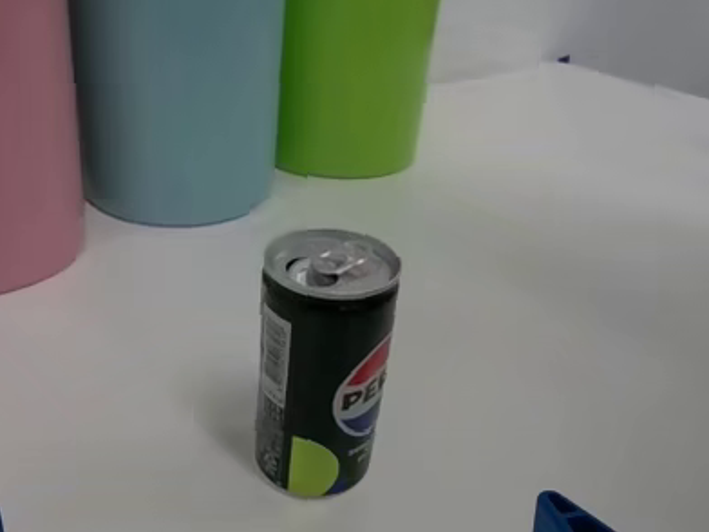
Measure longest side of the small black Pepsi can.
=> 11.6 cm.
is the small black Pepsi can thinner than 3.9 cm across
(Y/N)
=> N.
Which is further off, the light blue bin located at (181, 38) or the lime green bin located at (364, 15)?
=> The lime green bin.
